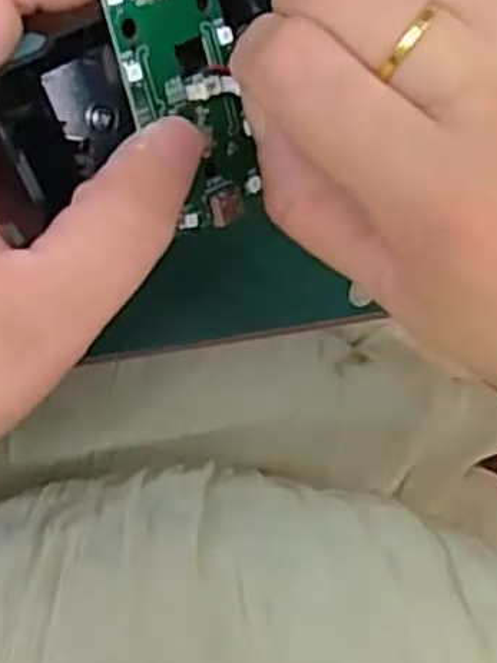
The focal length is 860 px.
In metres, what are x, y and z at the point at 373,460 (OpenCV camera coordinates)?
(0.049, 0.050, 0.340)

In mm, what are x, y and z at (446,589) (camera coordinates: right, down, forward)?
(49, 64, 217)

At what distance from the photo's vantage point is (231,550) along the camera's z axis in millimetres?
205

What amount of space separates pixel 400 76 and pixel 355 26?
0.012m

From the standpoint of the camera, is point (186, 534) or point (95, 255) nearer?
point (95, 255)

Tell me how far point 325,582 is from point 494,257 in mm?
88

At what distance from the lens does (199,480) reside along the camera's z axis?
0.237m

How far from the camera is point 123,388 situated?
13.56 inches

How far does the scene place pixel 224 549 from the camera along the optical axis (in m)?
0.205

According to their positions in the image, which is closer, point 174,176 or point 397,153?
point 397,153

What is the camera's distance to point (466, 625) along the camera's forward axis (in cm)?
20.7

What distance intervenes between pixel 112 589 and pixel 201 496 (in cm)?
4.2

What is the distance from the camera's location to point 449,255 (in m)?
0.158

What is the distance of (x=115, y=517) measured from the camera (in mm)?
214

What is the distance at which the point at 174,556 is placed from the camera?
0.202 m

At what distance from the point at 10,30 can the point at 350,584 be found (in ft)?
0.460

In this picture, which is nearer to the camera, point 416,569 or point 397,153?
point 397,153

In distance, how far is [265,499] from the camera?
0.228m

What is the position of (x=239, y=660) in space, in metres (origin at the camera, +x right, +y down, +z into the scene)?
(-0.002, 0.067, 0.181)

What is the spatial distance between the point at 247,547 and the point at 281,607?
0.060 feet

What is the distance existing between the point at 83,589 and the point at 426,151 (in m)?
0.117

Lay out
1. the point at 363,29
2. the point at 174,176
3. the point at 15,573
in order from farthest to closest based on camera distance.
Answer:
the point at 15,573 > the point at 174,176 > the point at 363,29

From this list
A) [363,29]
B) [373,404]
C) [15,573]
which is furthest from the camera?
[373,404]
